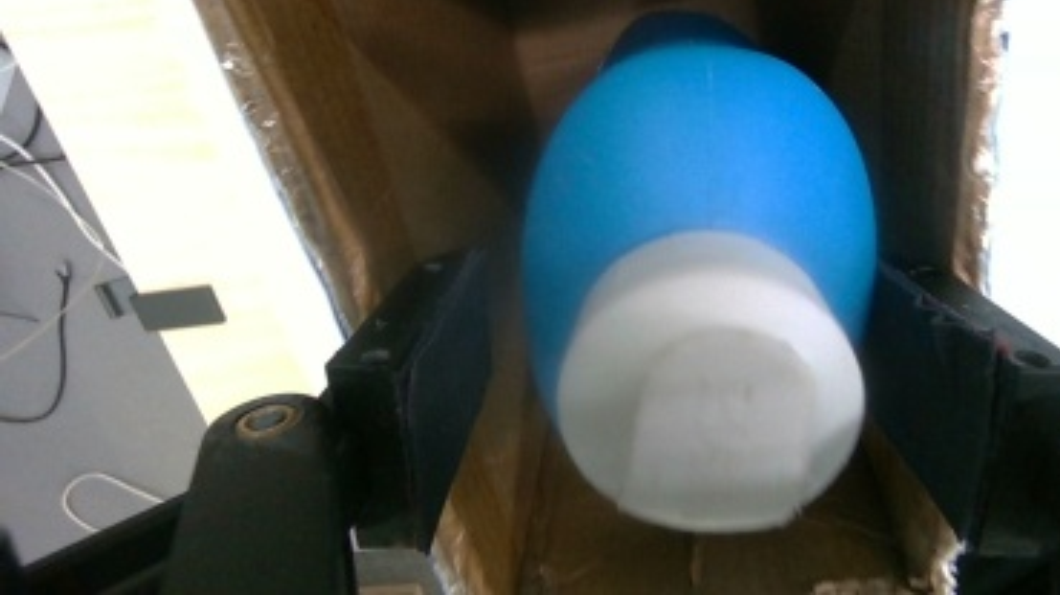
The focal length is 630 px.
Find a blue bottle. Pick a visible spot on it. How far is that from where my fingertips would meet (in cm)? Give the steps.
Where the fingertips would meet: pixel (662, 291), depth ≈ 11.4 cm
Blue bottle: pixel (690, 234), depth ≈ 7.2 cm
Ahead = object depth - fingertip depth = 7.2 - 11.4 = -4.2 cm
Right of the fingertips ≈ 0.0 cm
Down from the fingertips ≈ -0.9 cm
Total distance = √(ahead² + right² + down²) = √((-4.2)² + 0.0² + (-0.9)²) = 4.3 cm
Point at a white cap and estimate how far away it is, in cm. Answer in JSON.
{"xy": [710, 409], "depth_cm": 6.3}
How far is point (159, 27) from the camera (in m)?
0.257
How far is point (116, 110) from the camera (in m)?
0.275
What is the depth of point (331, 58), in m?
0.102
